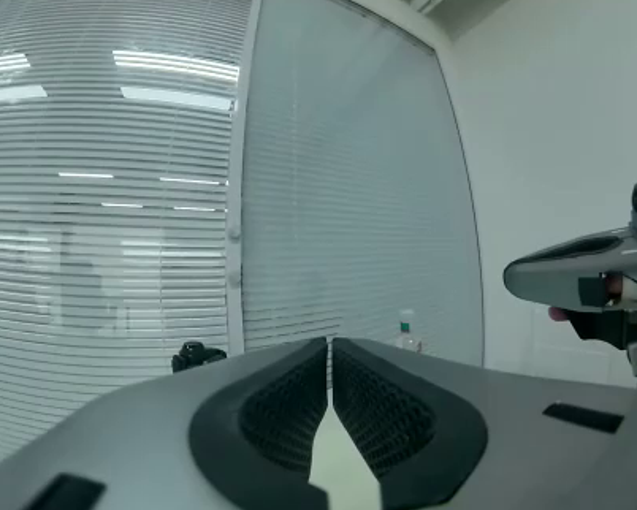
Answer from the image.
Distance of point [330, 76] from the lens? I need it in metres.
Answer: roughly 0.715 metres
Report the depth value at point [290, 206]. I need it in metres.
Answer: roughly 0.630 metres
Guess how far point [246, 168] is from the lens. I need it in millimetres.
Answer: roughly 579 millimetres
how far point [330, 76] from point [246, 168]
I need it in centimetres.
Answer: roughly 49.2 centimetres
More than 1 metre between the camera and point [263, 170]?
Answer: nope
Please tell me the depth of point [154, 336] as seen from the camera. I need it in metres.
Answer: roughly 0.472 metres
